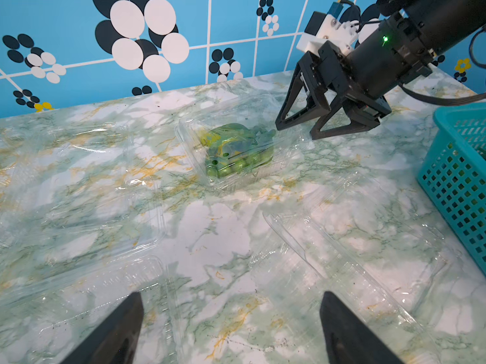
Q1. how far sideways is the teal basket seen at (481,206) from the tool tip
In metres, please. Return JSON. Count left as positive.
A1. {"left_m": -0.30}

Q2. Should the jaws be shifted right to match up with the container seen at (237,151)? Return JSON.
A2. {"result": true}

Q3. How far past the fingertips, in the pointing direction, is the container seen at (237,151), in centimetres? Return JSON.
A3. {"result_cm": 26}

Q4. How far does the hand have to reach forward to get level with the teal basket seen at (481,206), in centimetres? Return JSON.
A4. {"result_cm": 15}

